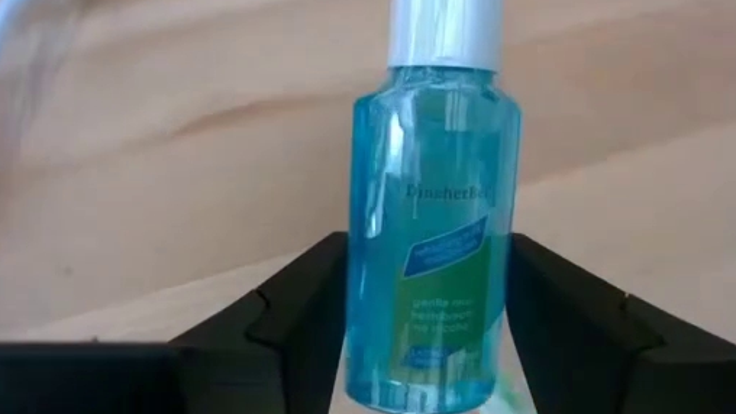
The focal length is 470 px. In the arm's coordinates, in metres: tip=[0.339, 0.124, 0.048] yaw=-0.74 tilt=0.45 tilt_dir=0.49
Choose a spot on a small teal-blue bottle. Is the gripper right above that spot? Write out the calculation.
Small teal-blue bottle: pixel (432, 232)
Going straight down, the gripper lands at: (423, 252)
Error right in the image ≈ -0.003 m
Error up in the image ≈ 0.006 m
Image right, in the arm's axes = (cos(yaw), sin(yaw)) = (cos(-0.74), sin(-0.74)) = (0.738, -0.674)
Image up, in the arm's axes = (-sin(yaw), cos(yaw)) = (0.674, 0.738)
Move = error right × image right + error up × image up = -0.003 × (0.738, -0.674) + 0.006 × (0.674, 0.738) = (0.002, 0.006) m
Goal = tip + move = (0.339, 0.124) + (0.002, 0.006) = (0.341, 0.130) m
Length of the move = √(0.002² + 0.006²) = 0.006 m
Lined up (within 0.02 m)? 0.006 < 0.02, so yes
